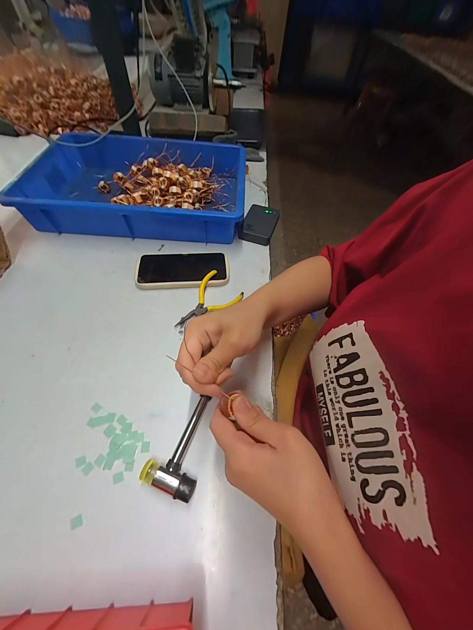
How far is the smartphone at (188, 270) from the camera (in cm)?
43.1
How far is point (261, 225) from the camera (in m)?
0.489
